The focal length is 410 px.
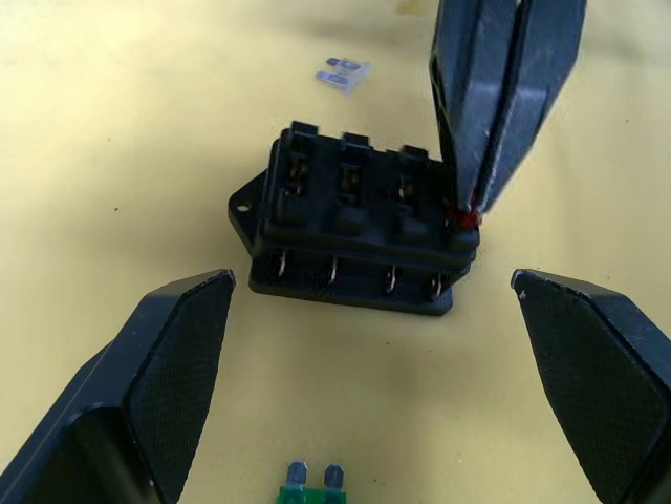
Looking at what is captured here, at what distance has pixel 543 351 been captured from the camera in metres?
0.088

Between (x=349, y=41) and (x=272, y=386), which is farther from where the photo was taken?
(x=349, y=41)

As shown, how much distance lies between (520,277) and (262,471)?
81mm

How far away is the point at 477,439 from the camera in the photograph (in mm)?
108

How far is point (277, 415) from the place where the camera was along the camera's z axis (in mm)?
111

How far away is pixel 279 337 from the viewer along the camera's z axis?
0.121m

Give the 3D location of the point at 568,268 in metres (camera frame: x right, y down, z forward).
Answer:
(0.079, 0.007, 0.134)

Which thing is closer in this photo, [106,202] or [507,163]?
[507,163]

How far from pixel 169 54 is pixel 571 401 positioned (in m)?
0.196

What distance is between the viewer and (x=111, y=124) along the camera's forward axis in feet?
0.524

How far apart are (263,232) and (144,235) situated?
0.047m

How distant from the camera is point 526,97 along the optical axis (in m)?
0.095

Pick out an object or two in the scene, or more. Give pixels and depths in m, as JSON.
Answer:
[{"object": "greyish-purple fuse", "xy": [344, 74], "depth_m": 0.178}, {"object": "red fuse", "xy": [474, 219], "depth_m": 0.111}, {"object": "black fuse box", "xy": [352, 226], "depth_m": 0.113}]

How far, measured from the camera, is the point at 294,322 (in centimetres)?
12.5

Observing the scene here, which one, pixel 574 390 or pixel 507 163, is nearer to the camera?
pixel 574 390

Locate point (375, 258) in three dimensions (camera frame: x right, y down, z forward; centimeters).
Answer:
(1.3, 0.4, 11.8)

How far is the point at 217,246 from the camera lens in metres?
0.135

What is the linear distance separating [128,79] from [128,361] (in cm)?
15.3
